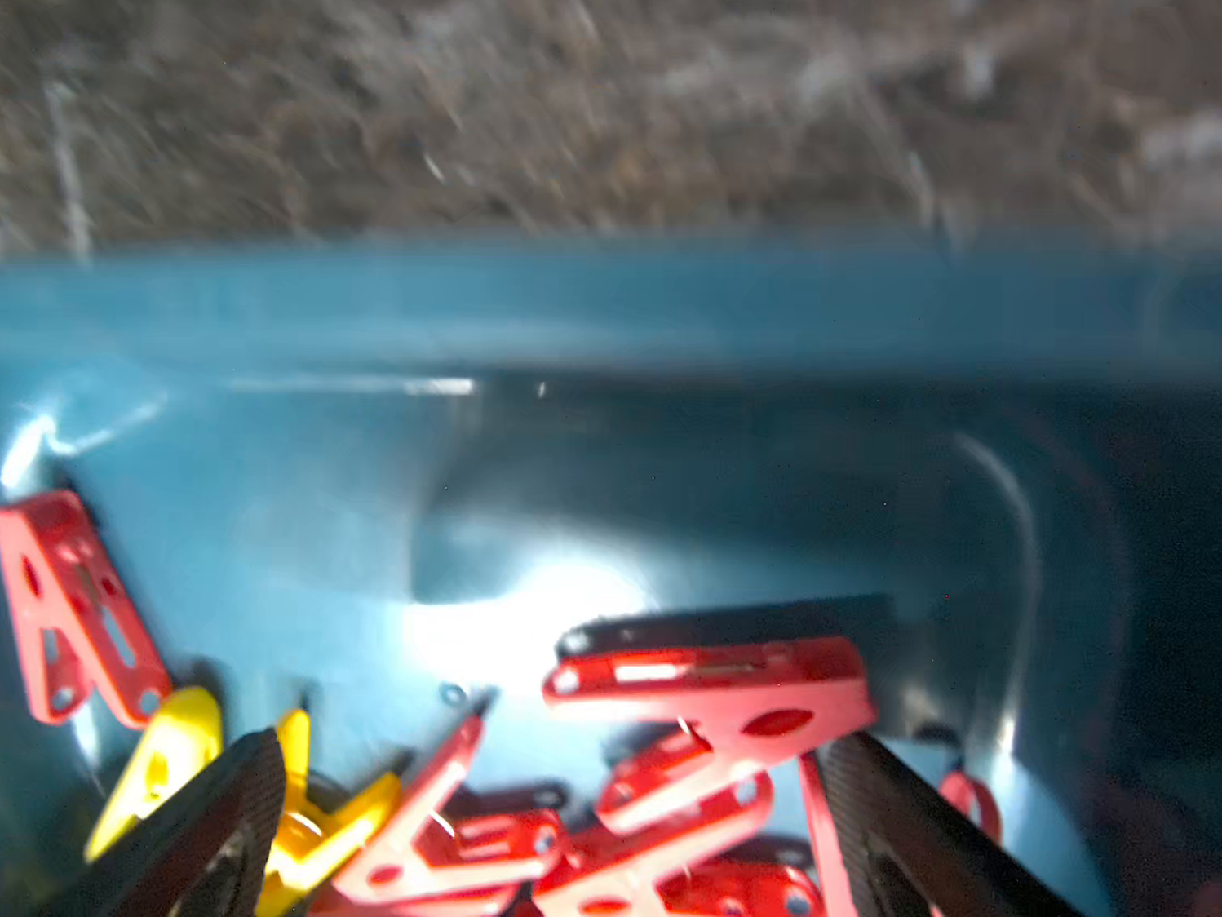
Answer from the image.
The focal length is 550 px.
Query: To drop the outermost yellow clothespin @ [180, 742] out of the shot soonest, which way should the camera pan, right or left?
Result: Right.
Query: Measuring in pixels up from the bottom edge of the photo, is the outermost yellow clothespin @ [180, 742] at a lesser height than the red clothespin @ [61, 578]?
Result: Yes.
